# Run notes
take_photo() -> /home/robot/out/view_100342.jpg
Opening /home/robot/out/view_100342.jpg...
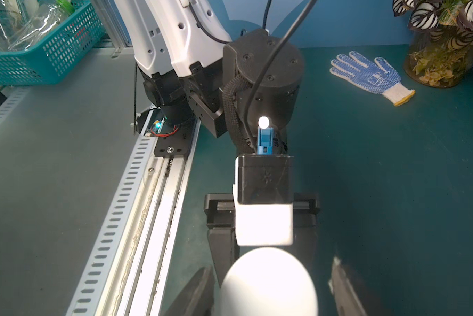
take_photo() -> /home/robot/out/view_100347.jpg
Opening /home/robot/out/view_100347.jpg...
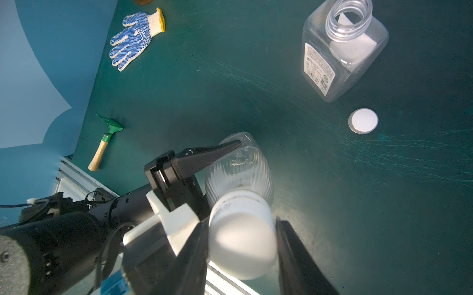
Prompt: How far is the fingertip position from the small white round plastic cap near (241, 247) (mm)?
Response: 9

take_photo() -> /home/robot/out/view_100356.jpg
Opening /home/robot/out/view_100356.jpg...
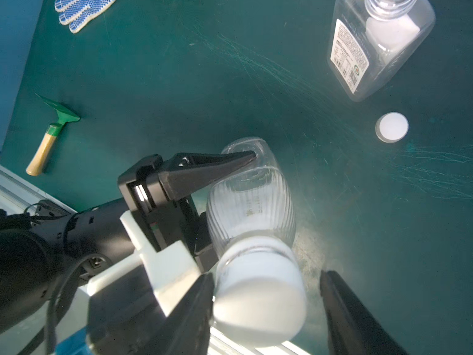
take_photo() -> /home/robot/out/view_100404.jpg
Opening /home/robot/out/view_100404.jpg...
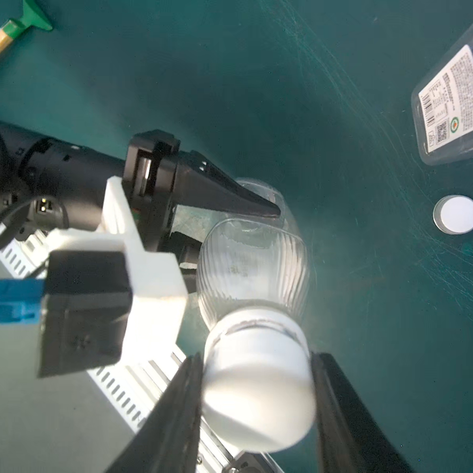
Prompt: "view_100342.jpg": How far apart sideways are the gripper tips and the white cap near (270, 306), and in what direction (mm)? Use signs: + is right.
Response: -5

